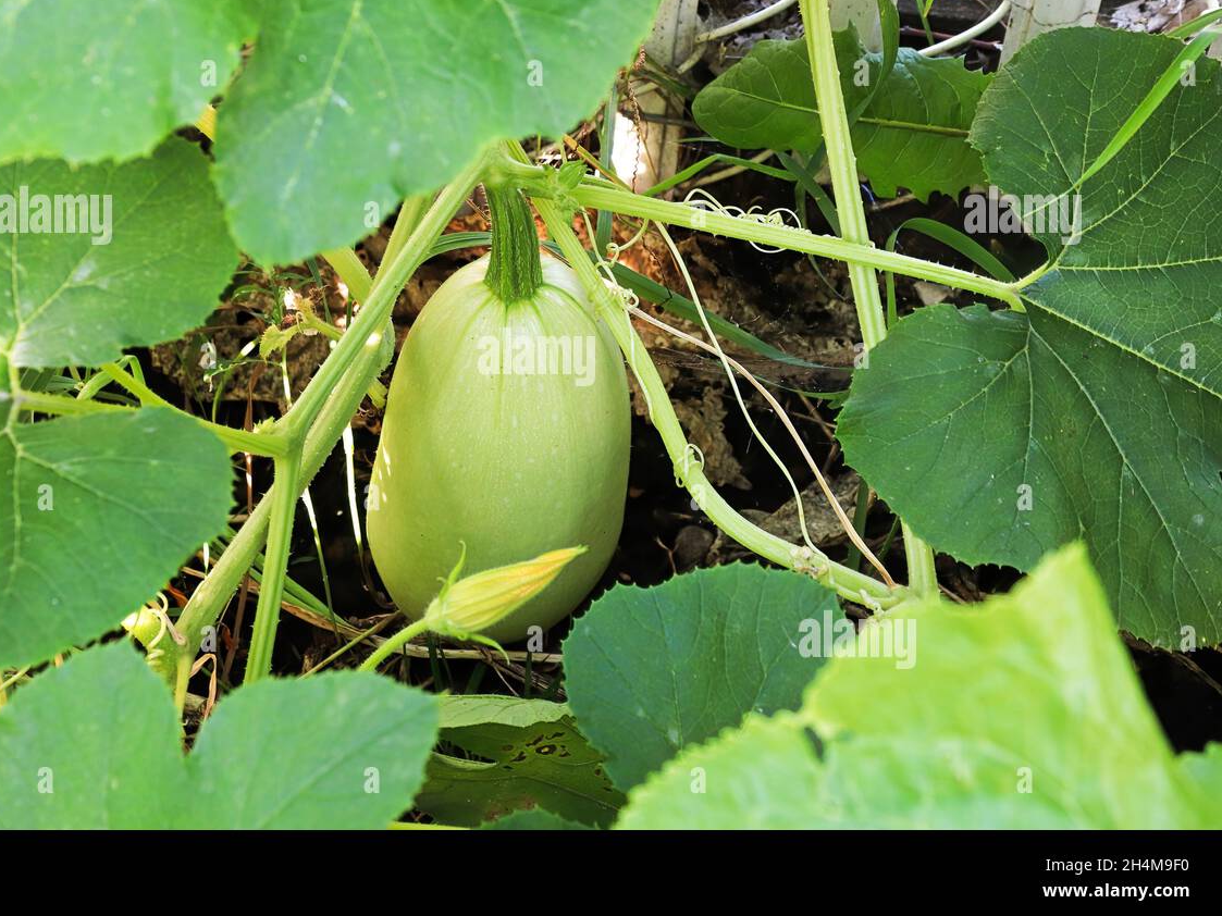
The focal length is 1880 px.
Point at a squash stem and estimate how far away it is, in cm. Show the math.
Location: (688, 452)
Endpoints: (518, 146), (875, 608)
Apparent span = √((875 - 518)² + (608 - 146)²) = 584 px
Real span ≈ 31.5 cm
Depth = focal length · real span / apparent span = 1880 · 31.5 / 584 = 101.4 cm
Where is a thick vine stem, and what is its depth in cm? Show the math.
Location: (757, 232)
Endpoints: (503, 169), (1021, 300)
Apparent span = √((1021 - 503)² + (300 - 169)²) = 534 px
Real span ≈ 28.5 cm
Depth = focal length · real span / apparent span = 1880 · 28.5 / 534 = 100.3 cm
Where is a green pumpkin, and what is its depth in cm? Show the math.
Location: (500, 446)
Endpoints: (489, 632), (545, 256)
Apparent span = √((545 - 489)² + (632 - 256)²) = 380 px
Real span ≈ 22.4 cm
Depth = focal length · real span / apparent span = 1880 · 22.4 / 380 = 110.8 cm
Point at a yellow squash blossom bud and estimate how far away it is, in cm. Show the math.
Location: (493, 594)
Endpoints: (424, 626), (584, 547)
Apparent span = √((584 - 424)² + (626 - 547)²) = 178 px
Real span ≈ 8.3 cm
Depth = focal length · real span / apparent span = 1880 · 8.3 / 178 = 87.7 cm
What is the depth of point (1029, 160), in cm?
101.1
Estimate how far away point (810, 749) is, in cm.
69.2
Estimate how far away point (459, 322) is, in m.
1.101
